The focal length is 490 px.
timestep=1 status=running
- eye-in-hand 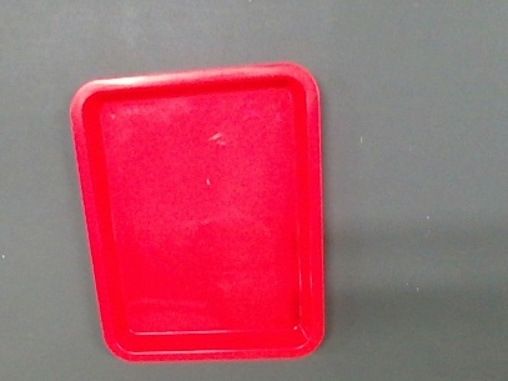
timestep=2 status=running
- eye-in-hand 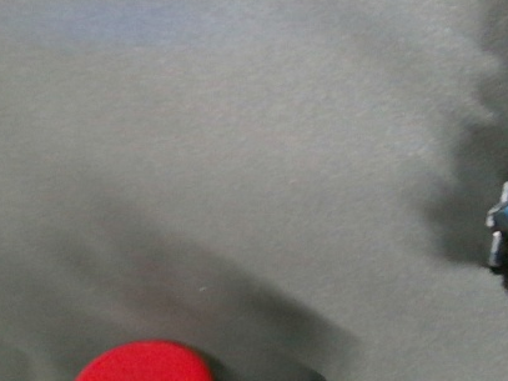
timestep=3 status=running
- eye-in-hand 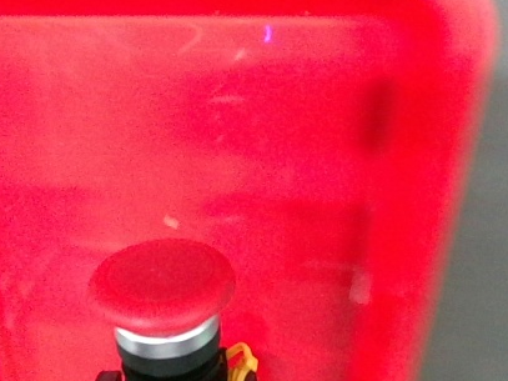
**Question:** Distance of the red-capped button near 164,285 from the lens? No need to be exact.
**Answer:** Approximately 12 cm.

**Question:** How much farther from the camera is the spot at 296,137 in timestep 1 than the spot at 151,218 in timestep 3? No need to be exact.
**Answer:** 30 cm.

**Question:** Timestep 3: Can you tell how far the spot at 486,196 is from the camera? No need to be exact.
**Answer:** Approximately 23 cm.

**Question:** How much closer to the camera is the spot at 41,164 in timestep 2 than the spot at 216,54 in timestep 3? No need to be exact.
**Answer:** 9 cm.

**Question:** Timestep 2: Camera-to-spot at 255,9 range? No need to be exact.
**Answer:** Approximately 11 cm.

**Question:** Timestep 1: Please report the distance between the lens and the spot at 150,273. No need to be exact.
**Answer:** Approximately 57 cm.

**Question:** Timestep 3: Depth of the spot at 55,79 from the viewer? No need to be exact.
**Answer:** Approximately 22 cm.

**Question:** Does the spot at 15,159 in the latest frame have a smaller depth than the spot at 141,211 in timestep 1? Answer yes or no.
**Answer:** Yes.

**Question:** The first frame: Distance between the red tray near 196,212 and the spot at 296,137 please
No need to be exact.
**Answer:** Approximately 14 cm.

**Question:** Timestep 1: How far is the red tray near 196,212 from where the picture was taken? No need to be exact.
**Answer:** Approximately 56 cm.

